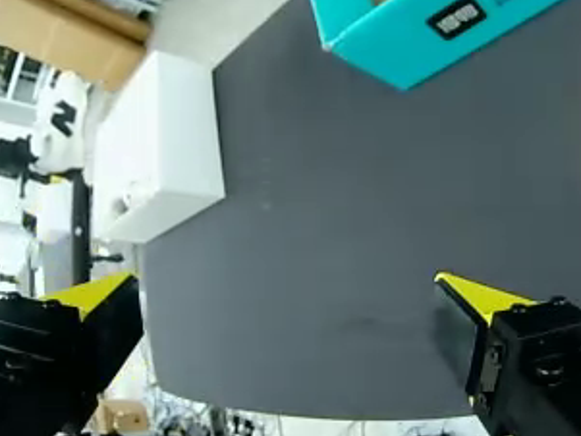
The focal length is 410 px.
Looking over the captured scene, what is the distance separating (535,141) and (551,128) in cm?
2.3

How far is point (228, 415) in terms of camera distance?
6.392 ft

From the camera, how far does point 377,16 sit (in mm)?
347

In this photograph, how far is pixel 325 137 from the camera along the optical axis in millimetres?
594

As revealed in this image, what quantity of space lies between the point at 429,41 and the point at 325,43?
0.383 feet

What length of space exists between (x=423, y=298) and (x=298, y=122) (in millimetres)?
338

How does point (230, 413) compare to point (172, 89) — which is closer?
point (172, 89)

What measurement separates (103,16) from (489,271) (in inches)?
145.04

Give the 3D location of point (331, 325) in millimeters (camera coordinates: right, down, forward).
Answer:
(56, 153, 566)

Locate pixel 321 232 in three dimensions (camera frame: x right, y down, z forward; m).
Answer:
(0.044, 0.021, 0.589)

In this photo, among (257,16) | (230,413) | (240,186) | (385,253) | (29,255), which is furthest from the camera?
(29,255)

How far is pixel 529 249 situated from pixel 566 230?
0.147 ft

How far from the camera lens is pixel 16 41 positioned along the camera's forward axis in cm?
291.7

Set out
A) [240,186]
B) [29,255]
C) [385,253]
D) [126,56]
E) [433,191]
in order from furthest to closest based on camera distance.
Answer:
[126,56]
[29,255]
[240,186]
[385,253]
[433,191]

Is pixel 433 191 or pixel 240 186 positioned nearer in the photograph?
pixel 433 191

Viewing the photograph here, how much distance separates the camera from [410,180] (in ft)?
1.60

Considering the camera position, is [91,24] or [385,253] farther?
[91,24]

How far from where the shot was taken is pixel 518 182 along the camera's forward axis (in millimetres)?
387

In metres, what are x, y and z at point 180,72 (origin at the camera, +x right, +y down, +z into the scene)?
(-0.228, -0.293, 0.779)

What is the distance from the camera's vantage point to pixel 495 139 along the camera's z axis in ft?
1.33

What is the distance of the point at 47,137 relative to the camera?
2.578 ft

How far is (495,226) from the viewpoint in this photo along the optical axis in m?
0.41

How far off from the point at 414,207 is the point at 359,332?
181mm
